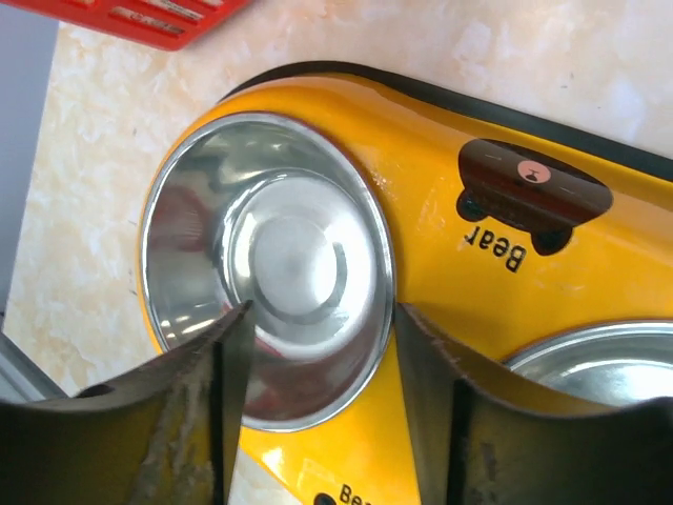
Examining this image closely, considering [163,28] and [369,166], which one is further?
[163,28]

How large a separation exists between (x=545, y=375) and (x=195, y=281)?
0.561 ft

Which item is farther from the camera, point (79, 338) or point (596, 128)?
point (79, 338)

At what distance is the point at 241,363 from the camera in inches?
4.85

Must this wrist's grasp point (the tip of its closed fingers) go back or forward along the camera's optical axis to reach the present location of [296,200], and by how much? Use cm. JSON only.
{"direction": "forward", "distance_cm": 4.4}

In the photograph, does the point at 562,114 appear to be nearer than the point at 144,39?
Yes

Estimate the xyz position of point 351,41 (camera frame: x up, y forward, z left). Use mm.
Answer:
(105, 200, -7)

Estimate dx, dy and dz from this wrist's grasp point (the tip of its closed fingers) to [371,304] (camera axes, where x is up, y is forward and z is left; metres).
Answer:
(0.000, 0.019, -0.018)

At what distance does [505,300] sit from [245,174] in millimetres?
129

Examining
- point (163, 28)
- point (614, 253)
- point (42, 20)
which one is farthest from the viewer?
point (42, 20)

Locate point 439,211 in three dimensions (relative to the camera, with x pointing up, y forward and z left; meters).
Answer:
(0.015, 0.143, -0.035)

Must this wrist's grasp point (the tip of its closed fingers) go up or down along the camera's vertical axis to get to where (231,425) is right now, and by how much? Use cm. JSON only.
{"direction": "down", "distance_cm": 2.6}

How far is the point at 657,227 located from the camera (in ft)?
0.402

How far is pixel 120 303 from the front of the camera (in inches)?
11.41

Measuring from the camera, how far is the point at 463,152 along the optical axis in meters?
0.144

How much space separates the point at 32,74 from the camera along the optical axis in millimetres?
321

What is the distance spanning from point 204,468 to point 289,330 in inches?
4.54

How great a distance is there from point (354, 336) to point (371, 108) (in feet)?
0.308

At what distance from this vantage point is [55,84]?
30.9 cm

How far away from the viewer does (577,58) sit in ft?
0.522

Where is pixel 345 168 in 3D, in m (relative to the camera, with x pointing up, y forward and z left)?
(0.033, 0.156, -0.003)

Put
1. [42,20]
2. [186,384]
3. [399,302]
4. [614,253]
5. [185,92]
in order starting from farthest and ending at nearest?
[42,20]
[185,92]
[399,302]
[614,253]
[186,384]

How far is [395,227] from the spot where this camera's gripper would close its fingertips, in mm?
40

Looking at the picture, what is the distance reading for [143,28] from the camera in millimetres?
207

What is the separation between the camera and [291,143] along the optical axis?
0.566 feet

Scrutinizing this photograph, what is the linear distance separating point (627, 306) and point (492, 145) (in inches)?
2.72

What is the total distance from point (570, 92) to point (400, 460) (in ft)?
0.518
